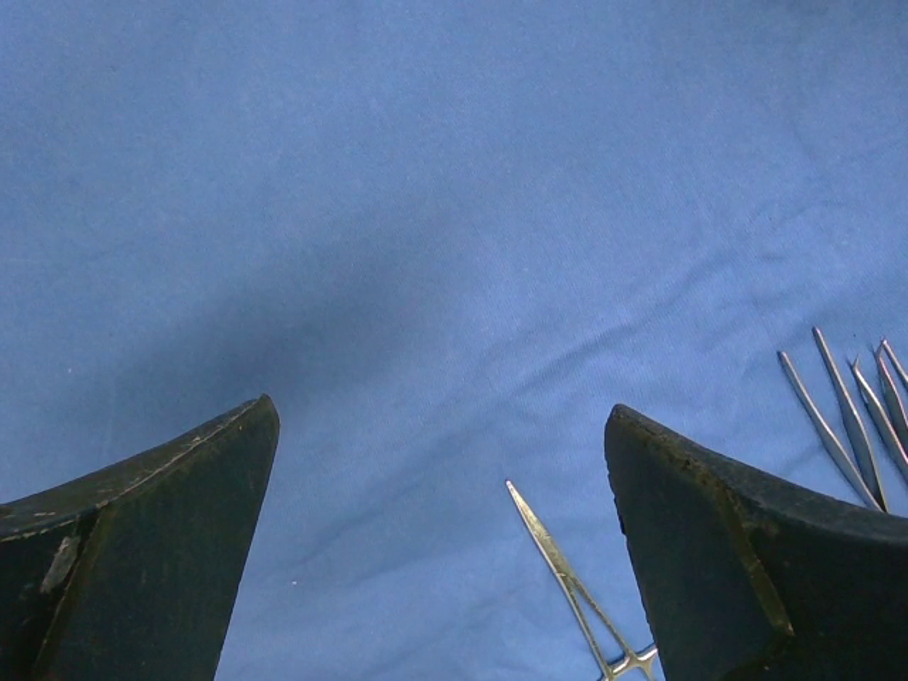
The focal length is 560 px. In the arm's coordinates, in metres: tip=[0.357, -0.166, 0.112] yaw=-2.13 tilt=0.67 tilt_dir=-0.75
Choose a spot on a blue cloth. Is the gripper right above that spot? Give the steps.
Blue cloth: at (456, 227)
Spot straight below the gripper: (409, 342)
Error right in the picture ≈ 0.021 m
Error up in the picture ≈ 0.048 m
Picture right, in the arm's axes = (cos(yaw), sin(yaw)) = (cos(-2.13), sin(-2.13)) = (-0.531, -0.848)
Picture up, in the arm's axes = (-sin(yaw), cos(yaw)) = (0.848, -0.531)
Move = error right * picture right + error up * picture up = 0.021 * (-0.531, -0.848) + 0.048 * (0.848, -0.531) = (0.030, -0.043) m
Goal = tip + move = (0.357, -0.166) + (0.030, -0.043) = (0.387, -0.209) m
Length of the move = sqrt(0.030^2 + (-0.043)^2) = 0.052 m
Lined up (within 0.02 m)? 0.052 >= 0.02, so no
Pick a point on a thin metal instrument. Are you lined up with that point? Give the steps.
Thin metal instrument: at (632, 660)
Spot straight below the gripper: (409, 342)
Error right in the picture ≈ 0.115 m
Error up in the picture ≈ -0.173 m
Picture right, in the arm's axes = (cos(yaw), sin(yaw)) = (cos(-2.13), sin(-2.13)) = (-0.531, -0.848)
Picture up, in the arm's axes = (-sin(yaw), cos(yaw)) = (0.848, -0.531)
Move = error right * picture right + error up * picture up = 0.115 * (-0.531, -0.848) + (-0.173) * (0.848, -0.531) = (-0.208, -0.006) m
Goal = tip + move = (0.357, -0.166) + (-0.208, -0.006) = (0.149, -0.172) m
Length of the move = sqrt((-0.208)^2 + (-0.006)^2) = 0.208 m
Lined up (within 0.02 m)? 0.208 >= 0.02, so no
